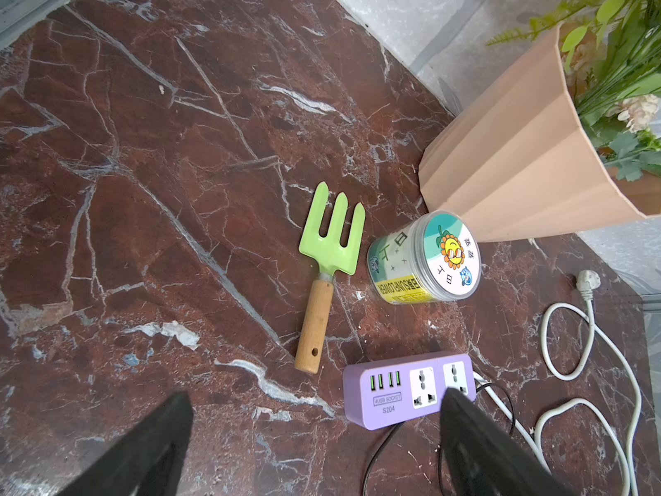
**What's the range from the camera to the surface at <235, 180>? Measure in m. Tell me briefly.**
About 0.274 meters.

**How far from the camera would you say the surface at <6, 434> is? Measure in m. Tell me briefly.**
The depth is 0.163 meters.

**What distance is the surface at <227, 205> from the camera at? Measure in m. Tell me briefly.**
The surface at <227, 205> sits about 0.264 meters away.

